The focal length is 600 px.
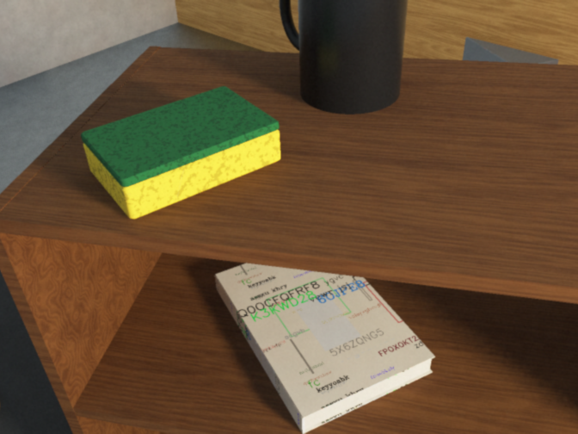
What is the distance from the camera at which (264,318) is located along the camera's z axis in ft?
1.768

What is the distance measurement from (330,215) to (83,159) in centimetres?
18.9

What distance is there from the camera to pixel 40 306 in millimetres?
433

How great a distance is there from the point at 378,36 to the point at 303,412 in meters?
0.287

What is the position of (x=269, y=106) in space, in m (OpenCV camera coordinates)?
(-0.016, -0.089, 0.479)

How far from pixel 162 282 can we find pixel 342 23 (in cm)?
32.5

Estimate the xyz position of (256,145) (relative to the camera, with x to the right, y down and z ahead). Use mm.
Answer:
(-21, -47, 393)

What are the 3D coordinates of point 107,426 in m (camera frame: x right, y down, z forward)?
(-0.172, 0.199, 0.561)

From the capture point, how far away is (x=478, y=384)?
1.643ft

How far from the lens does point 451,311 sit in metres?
0.567

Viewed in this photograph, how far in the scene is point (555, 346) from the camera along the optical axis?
0.530 meters

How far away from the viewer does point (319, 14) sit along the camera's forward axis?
42.5 centimetres

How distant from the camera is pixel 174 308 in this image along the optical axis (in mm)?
580

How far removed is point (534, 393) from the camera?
19.40 inches

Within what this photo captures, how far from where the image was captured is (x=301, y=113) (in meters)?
0.468

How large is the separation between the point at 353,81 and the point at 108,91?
0.214 m
